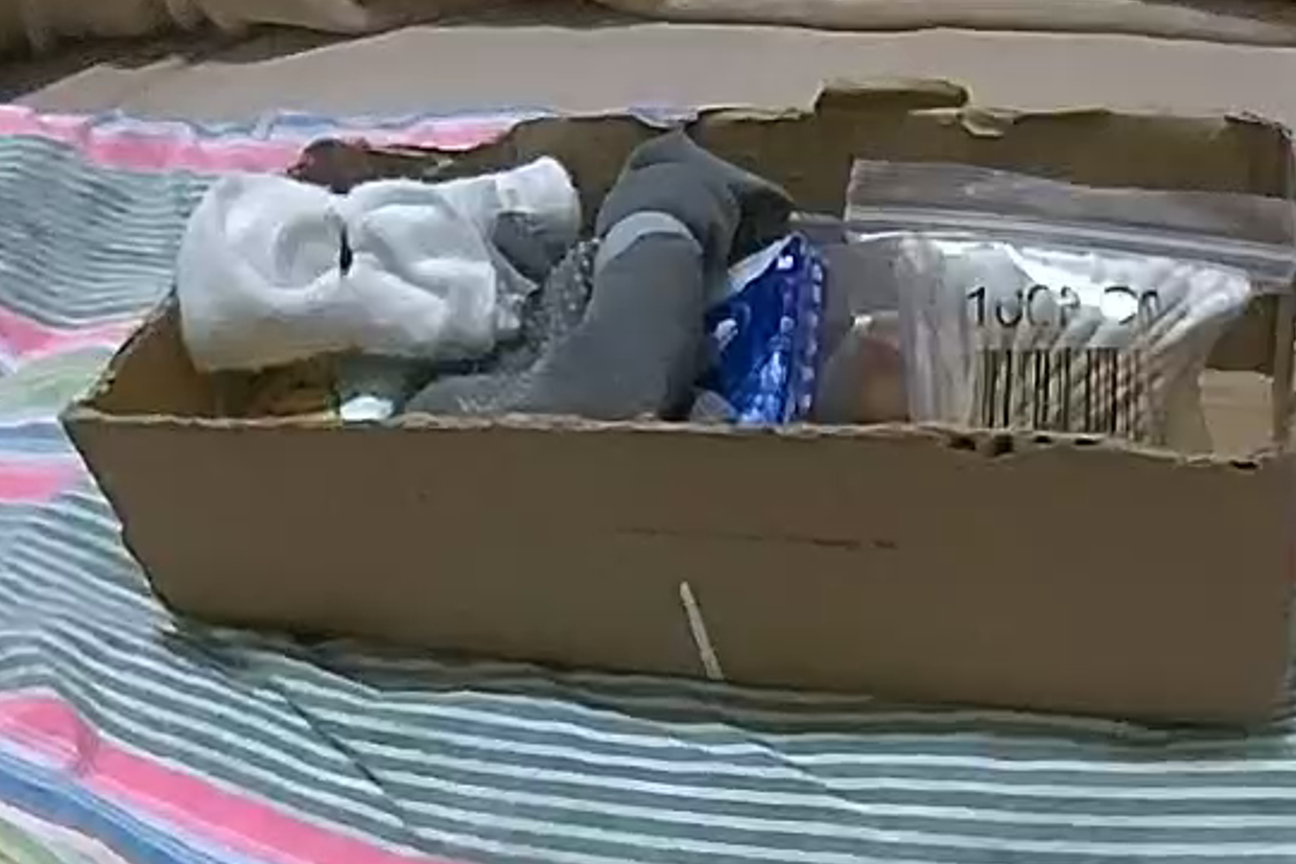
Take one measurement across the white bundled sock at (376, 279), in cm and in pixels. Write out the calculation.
True size ~ 4.3 cm
Edge pixels: (373, 186), (379, 363)
Size in the image = sqrt((379 - 373)**2 + (363 - 186)**2) = 177 px
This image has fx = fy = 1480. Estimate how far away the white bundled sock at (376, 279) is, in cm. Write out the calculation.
Distance from the camera = focal length * true size / size in the image = 1480 * 4.3 / 177 = 36.0 cm
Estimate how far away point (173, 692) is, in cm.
32.4
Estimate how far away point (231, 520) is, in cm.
30.4
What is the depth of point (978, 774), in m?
0.273
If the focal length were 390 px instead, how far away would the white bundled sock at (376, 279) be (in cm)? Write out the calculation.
Distance from the camera = focal length * true size / size in the image = 390 * 4.3 / 177 = 9.5 cm
